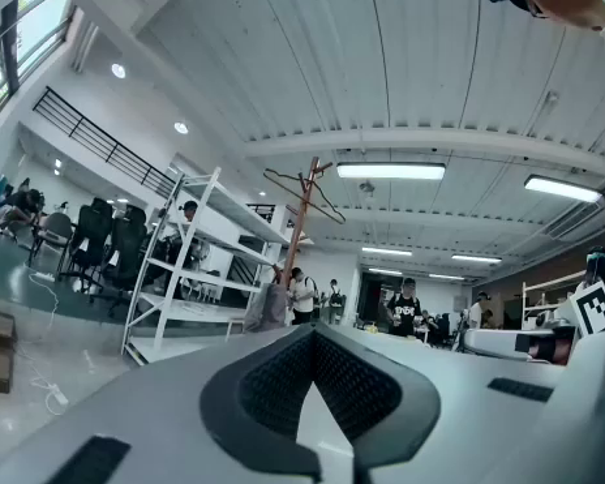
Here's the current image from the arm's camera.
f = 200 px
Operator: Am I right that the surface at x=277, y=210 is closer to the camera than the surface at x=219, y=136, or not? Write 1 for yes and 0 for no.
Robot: 0
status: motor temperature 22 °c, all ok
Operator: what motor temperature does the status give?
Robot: 22 °c
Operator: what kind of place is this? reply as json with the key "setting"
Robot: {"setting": "large indoor workspace with white walls"}
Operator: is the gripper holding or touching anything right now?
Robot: no, there's nothing between its jaws.
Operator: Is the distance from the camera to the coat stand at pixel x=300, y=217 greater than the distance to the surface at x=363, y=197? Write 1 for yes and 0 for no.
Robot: 0
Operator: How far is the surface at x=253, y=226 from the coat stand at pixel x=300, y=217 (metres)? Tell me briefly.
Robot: 2.07m
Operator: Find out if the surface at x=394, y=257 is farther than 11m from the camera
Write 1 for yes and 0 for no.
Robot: 0
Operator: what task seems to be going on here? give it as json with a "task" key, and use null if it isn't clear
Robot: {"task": null}
